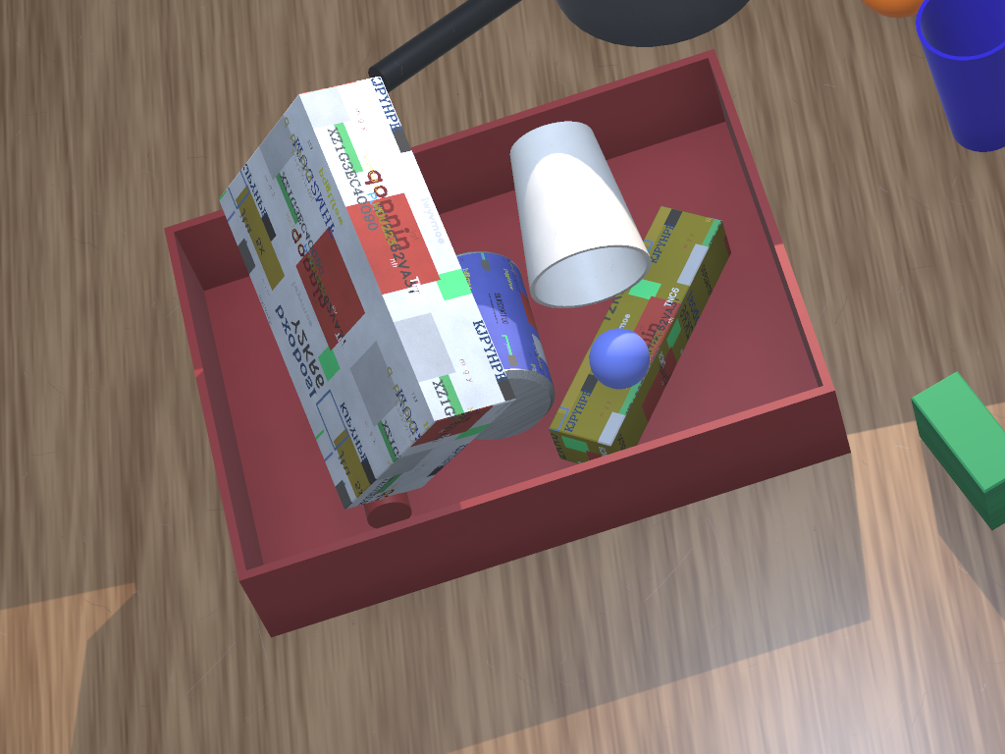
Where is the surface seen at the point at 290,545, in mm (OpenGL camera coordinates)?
(-142, -113, -2256)

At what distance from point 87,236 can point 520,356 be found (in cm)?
39.9

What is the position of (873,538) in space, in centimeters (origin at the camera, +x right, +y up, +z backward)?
(23.8, -10.4, -216.2)

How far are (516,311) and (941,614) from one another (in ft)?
1.154

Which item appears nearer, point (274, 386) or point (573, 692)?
point (573, 692)

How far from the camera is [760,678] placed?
6.970ft

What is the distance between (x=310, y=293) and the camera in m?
2.161

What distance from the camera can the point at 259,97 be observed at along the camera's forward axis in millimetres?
2485

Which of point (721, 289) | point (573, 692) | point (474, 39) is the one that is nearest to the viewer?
point (573, 692)

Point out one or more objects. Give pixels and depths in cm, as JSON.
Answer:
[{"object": "cup", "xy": [573, 219], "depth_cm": 220.3}]

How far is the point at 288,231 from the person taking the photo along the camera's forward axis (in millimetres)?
2168

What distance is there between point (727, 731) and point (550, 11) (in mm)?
617

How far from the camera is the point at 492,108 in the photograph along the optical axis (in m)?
2.430

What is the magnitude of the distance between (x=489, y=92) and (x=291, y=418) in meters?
0.298

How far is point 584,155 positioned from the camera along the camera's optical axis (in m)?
2.233

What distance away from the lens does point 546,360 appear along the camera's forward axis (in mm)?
2249

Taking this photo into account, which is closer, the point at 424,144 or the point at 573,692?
the point at 573,692

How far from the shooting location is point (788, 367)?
2.246m
